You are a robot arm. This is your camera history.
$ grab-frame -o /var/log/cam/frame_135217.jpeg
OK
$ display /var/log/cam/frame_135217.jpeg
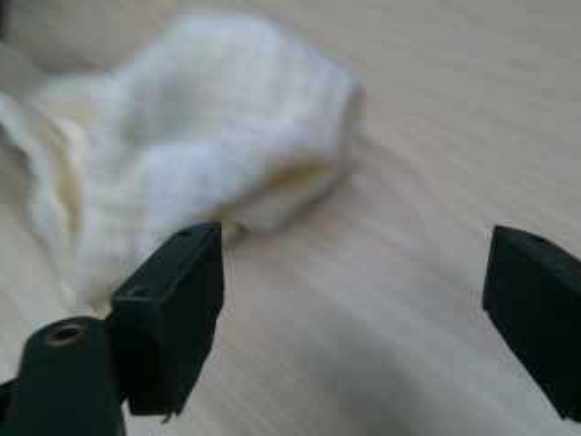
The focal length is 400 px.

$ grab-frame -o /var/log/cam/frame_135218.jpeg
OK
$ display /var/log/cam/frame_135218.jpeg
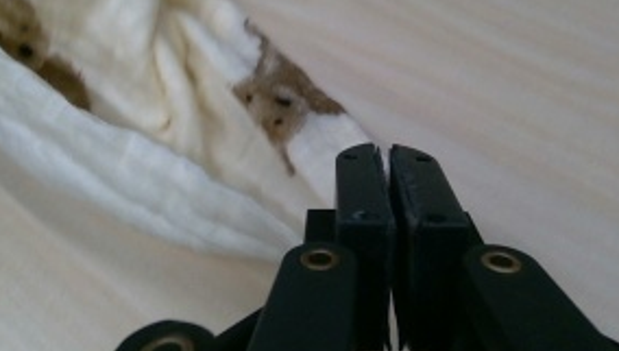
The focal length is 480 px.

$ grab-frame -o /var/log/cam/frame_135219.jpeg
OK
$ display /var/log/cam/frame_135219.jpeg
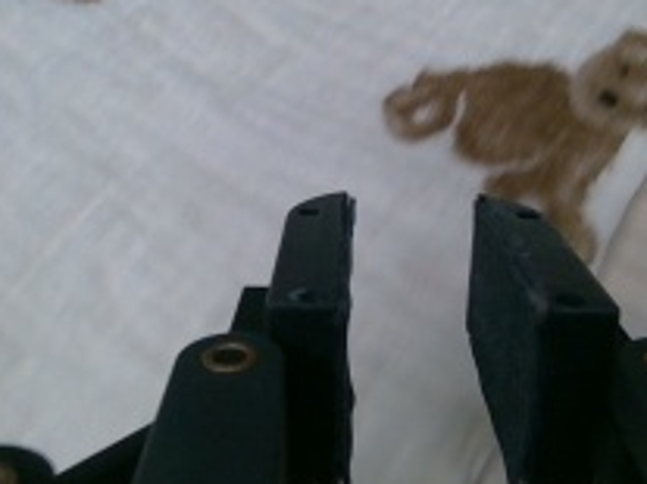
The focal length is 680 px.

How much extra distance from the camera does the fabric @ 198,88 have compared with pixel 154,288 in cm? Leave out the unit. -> 2.8
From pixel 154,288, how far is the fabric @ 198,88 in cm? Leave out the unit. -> 6.0
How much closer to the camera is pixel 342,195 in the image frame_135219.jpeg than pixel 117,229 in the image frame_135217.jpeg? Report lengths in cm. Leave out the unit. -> 4.3
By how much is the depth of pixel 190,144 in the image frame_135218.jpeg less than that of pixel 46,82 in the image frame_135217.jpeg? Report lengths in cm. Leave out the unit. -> 8.1
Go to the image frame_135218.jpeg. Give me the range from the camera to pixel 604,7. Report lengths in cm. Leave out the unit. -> 18.5
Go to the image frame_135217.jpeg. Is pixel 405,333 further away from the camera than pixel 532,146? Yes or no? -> No
